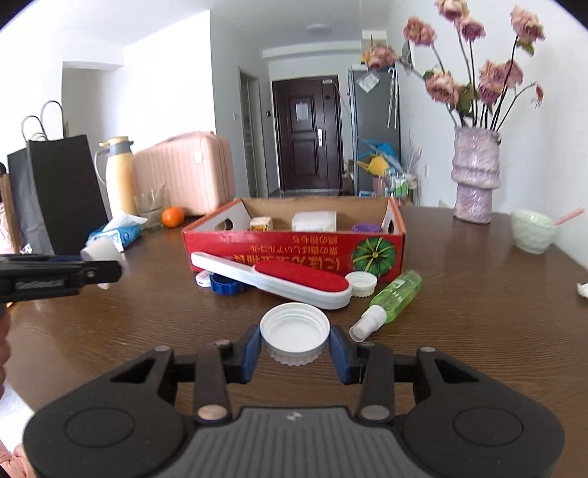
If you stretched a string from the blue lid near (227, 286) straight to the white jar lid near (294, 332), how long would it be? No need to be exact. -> 23 cm
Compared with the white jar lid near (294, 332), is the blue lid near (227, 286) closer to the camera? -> Nope
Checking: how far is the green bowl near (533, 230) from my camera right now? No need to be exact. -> 38 cm
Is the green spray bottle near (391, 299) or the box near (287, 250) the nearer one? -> The green spray bottle
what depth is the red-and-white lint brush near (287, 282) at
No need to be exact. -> 32 cm
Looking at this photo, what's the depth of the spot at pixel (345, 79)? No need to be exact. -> 416 cm
